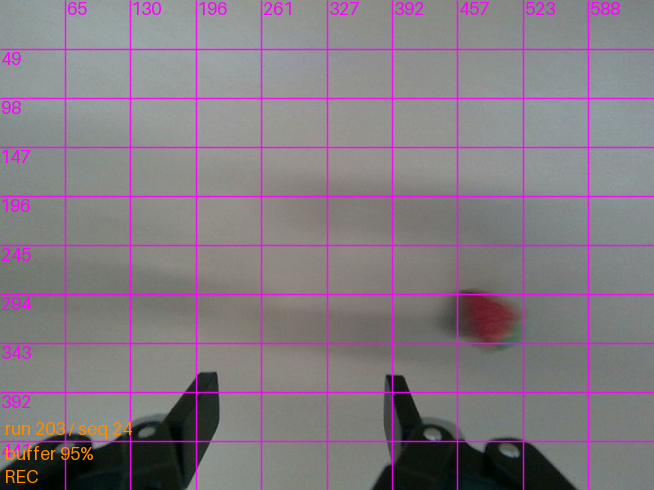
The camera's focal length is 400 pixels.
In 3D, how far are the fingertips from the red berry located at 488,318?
13.9cm.

